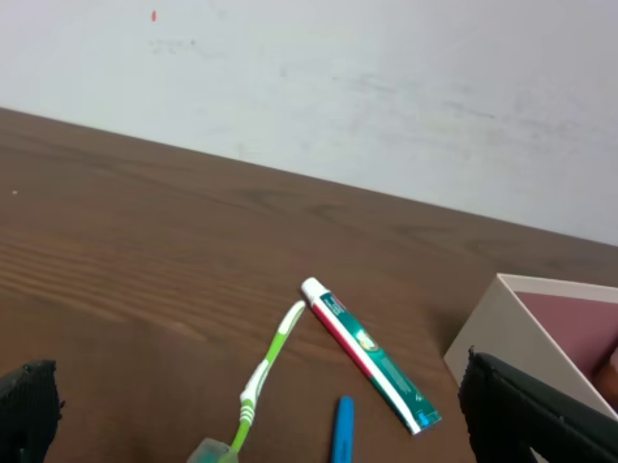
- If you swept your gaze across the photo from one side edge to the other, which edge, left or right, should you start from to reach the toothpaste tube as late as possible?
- left
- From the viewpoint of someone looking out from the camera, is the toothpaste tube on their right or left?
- right
